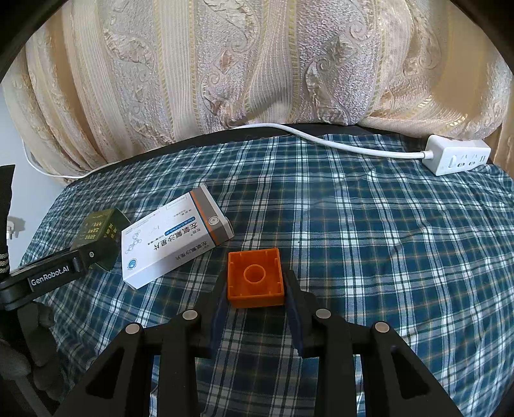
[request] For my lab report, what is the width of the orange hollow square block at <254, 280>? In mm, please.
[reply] Best guess: 31 millimeters.
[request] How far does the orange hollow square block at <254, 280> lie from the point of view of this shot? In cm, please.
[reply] The orange hollow square block at <254, 280> sits about 11.2 centimeters away.
